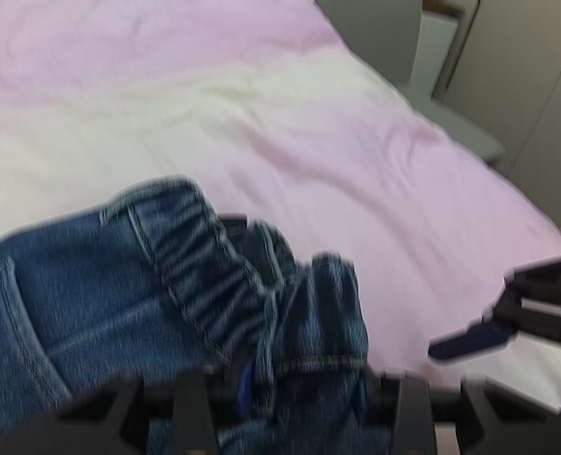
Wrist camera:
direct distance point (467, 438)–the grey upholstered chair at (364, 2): 1011 mm.
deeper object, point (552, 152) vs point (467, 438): Point (552, 152).
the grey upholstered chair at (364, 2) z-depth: 824 mm.
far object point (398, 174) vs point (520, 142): Point (520, 142).
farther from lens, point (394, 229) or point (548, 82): Point (548, 82).
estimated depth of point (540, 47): 988 mm.
